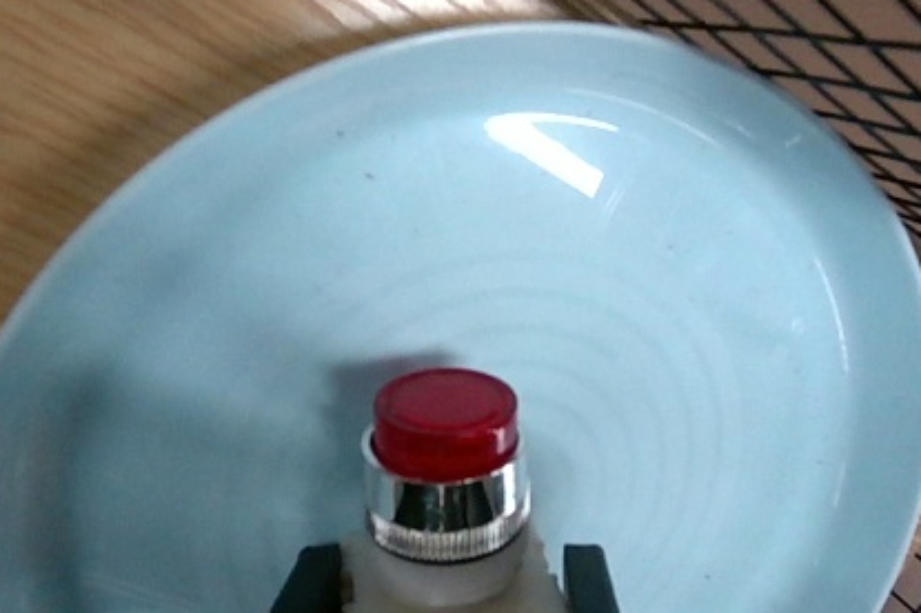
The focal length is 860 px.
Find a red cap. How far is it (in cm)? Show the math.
Location: (444, 420)
Opposite edges: (376, 425), (515, 425)
Apparent size = 515 - 376 = 139 px
Real size ≈ 2.1 cm
Distance = focal length * real size / apparent size = 860 * 2.1 / 139 = 13.0 cm
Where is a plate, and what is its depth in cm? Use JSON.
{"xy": [586, 214], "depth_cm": 15.1}
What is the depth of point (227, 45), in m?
0.13
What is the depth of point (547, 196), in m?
0.15
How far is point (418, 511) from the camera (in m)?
0.13
